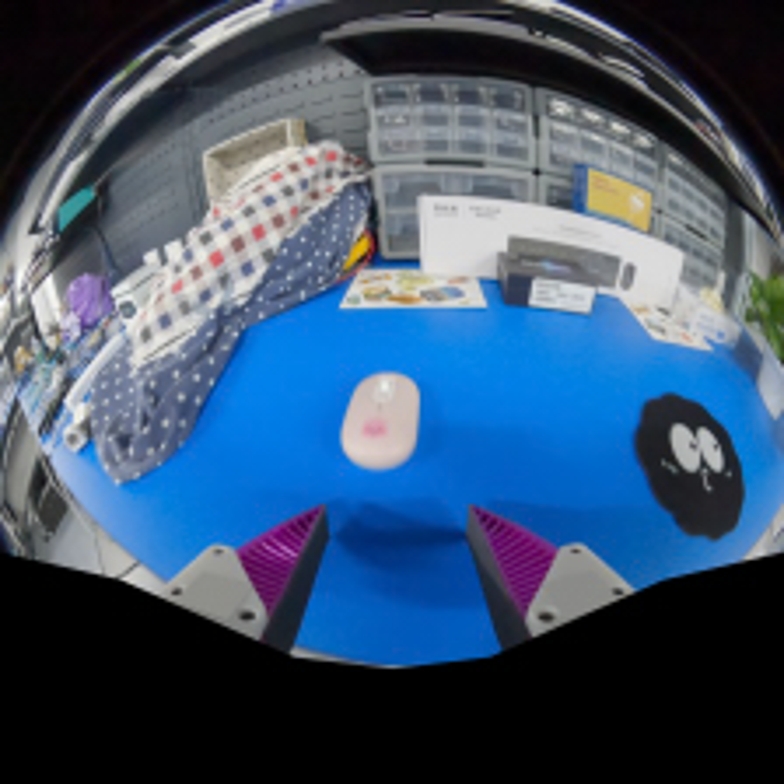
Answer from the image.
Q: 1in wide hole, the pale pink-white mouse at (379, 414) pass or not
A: No
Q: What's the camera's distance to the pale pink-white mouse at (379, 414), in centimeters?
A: 23.6cm
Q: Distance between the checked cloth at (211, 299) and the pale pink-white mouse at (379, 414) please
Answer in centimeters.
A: 31.3cm
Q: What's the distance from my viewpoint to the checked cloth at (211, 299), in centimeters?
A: 36.3cm
